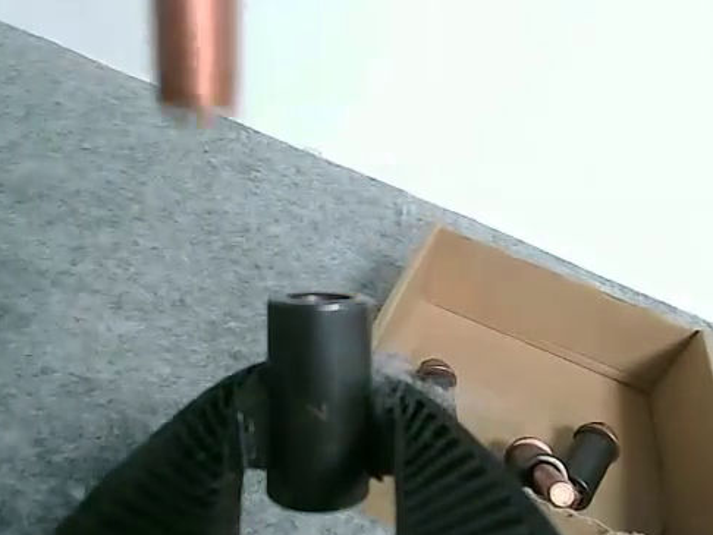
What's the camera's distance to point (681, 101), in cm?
44.4cm
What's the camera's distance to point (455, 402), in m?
0.338m
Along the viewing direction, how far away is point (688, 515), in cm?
29.7cm
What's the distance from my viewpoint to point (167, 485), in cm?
9.3cm
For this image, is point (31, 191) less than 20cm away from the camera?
no
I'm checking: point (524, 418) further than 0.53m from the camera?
no
